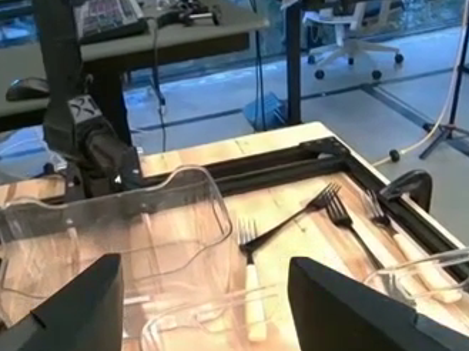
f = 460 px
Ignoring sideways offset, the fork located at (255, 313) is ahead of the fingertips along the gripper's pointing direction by 0.317 metres.
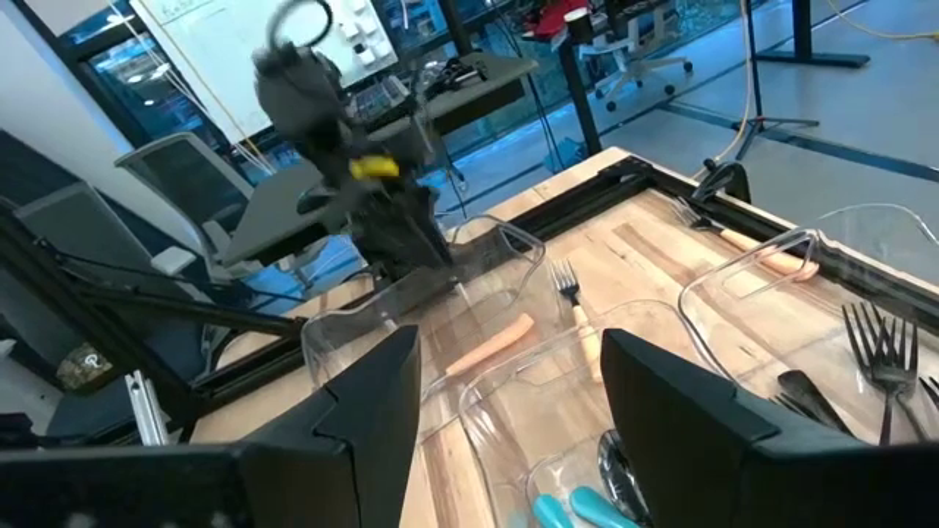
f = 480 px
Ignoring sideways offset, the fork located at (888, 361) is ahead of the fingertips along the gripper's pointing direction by 0.205 metres.
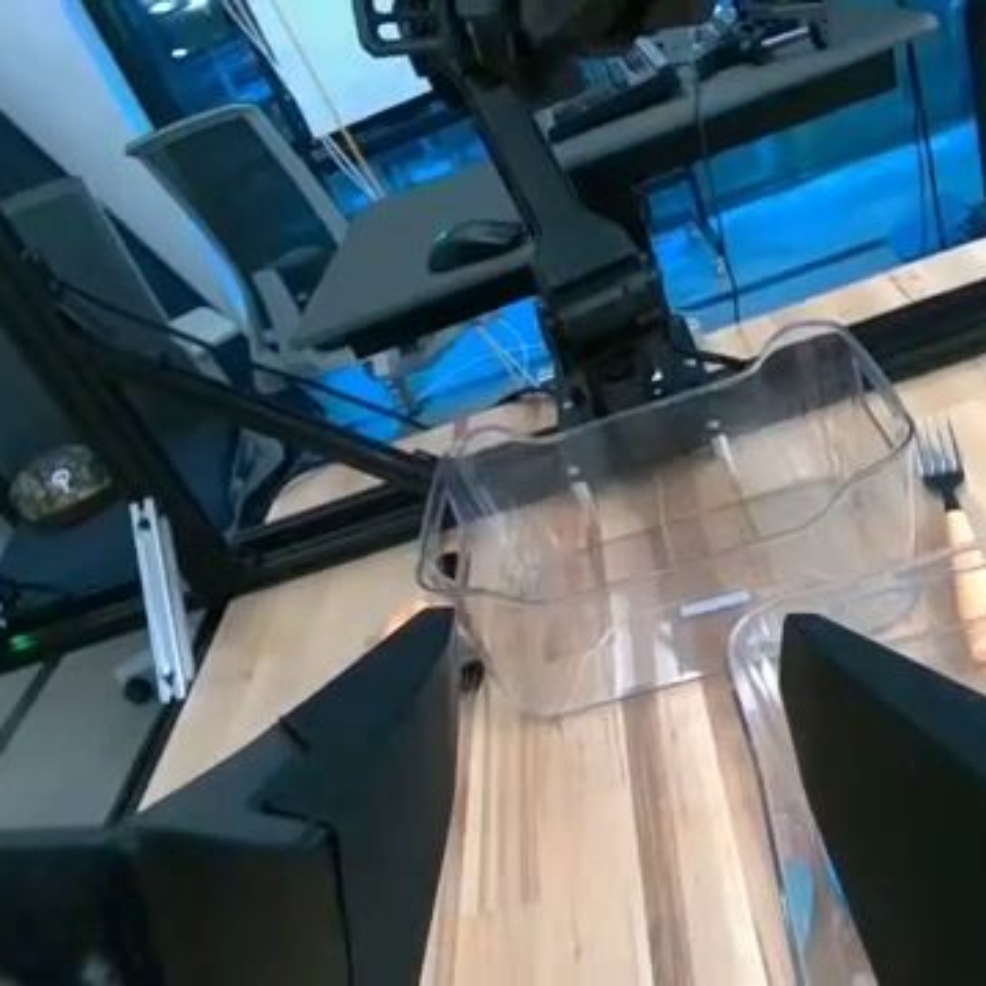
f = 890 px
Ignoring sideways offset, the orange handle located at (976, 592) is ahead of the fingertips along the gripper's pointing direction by 0.309 metres.
